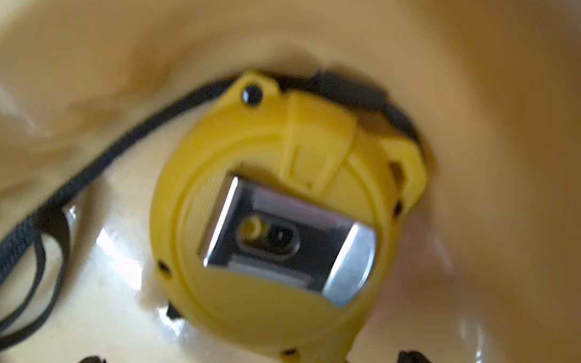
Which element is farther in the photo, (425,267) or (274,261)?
(425,267)

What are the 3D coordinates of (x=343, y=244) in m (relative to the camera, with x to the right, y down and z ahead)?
(0.011, 0.013, 0.081)

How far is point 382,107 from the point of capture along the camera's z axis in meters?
0.102

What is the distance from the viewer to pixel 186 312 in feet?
0.274

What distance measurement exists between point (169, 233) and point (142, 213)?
31 millimetres

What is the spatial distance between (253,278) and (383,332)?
6.2cm

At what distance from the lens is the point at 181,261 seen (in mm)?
80

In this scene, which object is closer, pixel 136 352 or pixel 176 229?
pixel 176 229

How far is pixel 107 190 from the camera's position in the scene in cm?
10.1

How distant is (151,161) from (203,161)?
34mm

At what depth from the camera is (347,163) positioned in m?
0.077

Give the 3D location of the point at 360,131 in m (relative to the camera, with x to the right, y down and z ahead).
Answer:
(0.015, -0.010, 0.080)

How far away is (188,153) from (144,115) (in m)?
0.030

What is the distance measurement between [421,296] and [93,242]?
0.104 meters

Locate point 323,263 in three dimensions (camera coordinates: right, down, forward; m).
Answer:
(0.007, 0.017, 0.081)

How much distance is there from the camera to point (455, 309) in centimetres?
12.2

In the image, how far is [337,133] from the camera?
0.076 metres

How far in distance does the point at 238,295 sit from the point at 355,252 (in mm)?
28

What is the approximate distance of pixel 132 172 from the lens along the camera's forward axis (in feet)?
0.330

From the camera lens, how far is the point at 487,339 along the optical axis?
12.7cm

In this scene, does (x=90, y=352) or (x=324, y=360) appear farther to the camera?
(x=90, y=352)
